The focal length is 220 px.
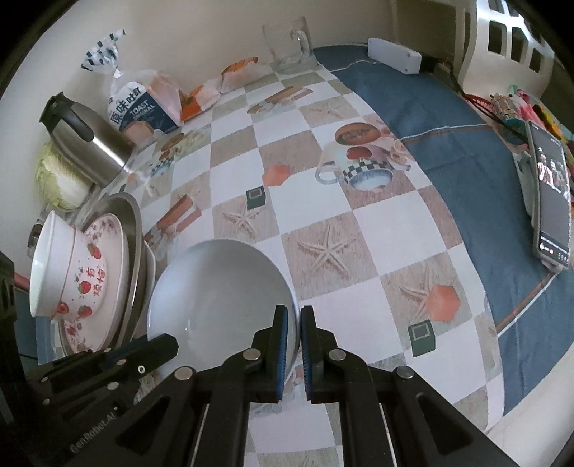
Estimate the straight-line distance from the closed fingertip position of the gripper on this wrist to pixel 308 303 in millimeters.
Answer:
40

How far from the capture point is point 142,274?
0.542 ft

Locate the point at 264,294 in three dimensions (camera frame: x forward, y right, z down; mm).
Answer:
(142, -17, 27)

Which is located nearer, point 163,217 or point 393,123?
point 393,123

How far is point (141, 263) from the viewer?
0.16m

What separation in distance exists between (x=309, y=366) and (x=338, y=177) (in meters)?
0.17

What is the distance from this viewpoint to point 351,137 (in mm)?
214

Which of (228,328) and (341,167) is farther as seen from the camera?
(341,167)

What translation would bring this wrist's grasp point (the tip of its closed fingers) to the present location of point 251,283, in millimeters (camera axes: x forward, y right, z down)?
(17, -28, -16)

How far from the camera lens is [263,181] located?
220 mm

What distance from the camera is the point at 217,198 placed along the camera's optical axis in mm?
230

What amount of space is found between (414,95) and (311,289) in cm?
30.7

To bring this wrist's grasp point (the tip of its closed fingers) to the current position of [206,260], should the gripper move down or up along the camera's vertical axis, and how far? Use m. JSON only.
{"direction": "up", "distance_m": 0.031}

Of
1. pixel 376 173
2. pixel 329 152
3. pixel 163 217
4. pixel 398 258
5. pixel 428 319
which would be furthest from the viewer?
pixel 163 217

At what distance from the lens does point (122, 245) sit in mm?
169

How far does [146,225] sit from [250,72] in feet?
1.08

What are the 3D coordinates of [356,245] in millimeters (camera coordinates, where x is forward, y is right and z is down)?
(172, 53, -6)

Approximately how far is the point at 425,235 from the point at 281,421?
190 millimetres

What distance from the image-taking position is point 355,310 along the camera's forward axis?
0.511 feet

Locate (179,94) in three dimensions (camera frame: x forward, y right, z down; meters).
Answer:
(0.304, -0.216, -0.307)

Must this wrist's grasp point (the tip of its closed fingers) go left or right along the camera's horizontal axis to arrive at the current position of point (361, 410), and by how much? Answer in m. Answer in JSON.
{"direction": "right", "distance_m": 0.019}

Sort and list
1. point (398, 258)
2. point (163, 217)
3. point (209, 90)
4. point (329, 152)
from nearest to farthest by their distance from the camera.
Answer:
1. point (398, 258)
2. point (329, 152)
3. point (163, 217)
4. point (209, 90)

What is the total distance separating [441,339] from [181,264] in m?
0.20

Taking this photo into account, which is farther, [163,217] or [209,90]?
[209,90]

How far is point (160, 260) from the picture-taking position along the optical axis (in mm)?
224

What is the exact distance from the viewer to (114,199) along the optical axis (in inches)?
8.10

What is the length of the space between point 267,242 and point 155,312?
4.38 inches
